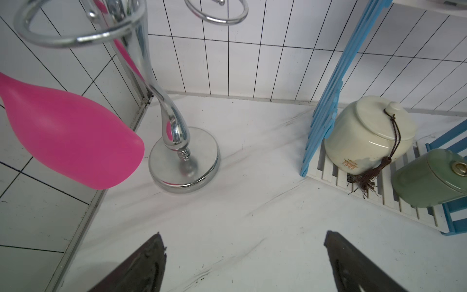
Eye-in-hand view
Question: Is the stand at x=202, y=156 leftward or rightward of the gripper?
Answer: Left.

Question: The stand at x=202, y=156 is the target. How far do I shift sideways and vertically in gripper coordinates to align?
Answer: 8.0 centimeters to the left, 8.4 centimeters down.

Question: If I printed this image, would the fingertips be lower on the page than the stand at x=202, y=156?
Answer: Yes.

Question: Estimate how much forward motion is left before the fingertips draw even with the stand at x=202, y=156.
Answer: 23.3 centimeters.

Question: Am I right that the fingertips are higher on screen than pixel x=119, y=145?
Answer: No.

